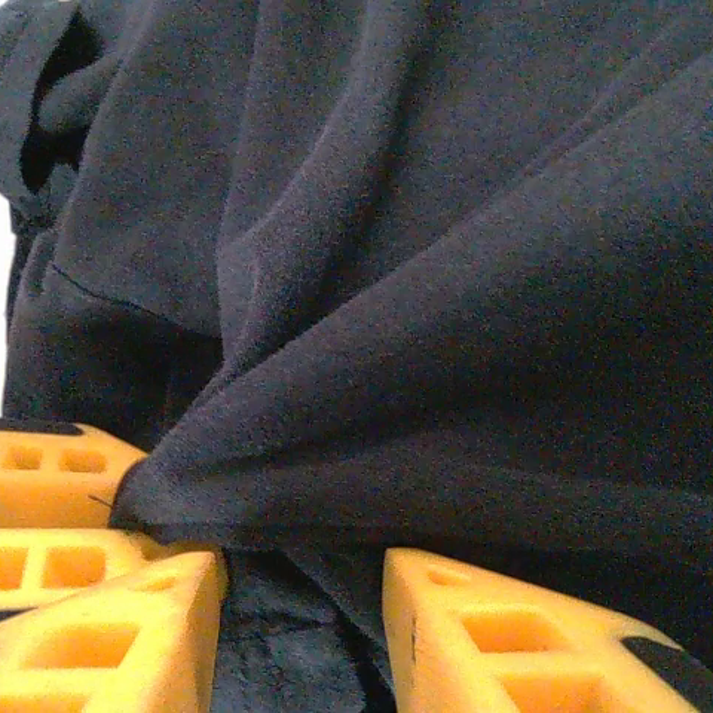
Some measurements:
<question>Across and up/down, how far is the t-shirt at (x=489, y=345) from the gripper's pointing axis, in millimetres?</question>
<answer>30 right; 34 up</answer>
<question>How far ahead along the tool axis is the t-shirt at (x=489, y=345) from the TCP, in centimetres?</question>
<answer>1.5</answer>
